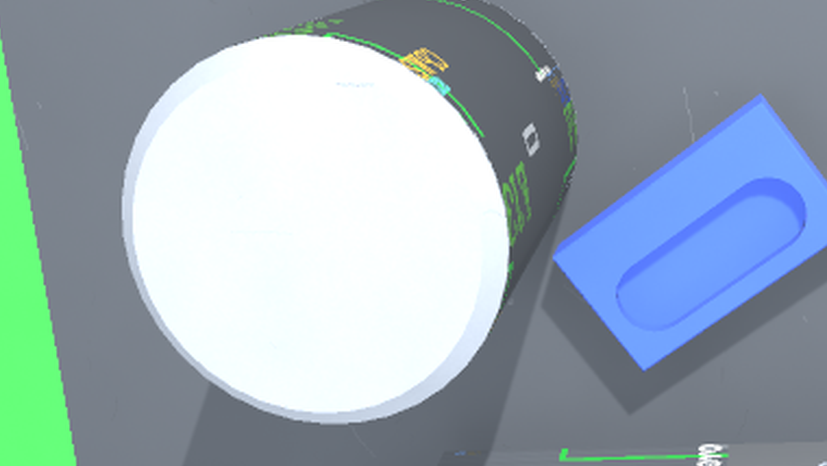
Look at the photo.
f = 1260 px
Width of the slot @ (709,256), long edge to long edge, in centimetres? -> 1.9
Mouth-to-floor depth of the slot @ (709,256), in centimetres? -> 0.5
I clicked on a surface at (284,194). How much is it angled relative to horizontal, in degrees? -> 0
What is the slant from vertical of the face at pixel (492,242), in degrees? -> 46
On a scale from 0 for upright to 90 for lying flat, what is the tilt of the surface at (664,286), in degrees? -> 90
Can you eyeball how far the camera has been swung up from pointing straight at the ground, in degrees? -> 21
